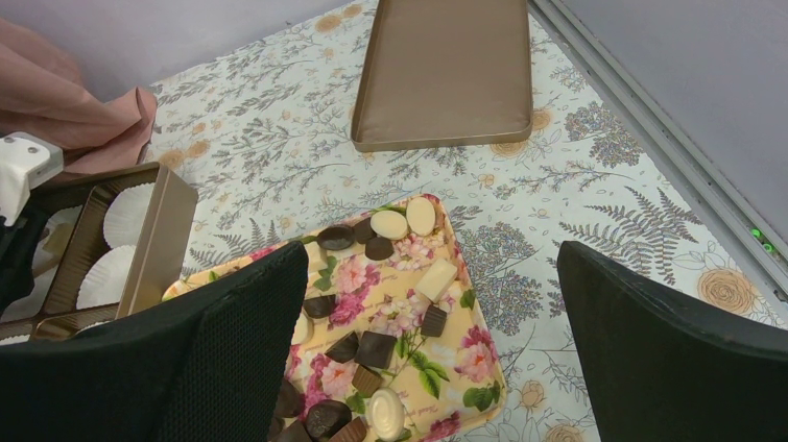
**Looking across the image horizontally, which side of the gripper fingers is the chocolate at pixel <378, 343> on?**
left

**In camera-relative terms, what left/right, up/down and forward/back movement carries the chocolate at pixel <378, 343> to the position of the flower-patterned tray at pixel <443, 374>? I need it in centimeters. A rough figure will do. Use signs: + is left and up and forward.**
(-5, -2, -1)

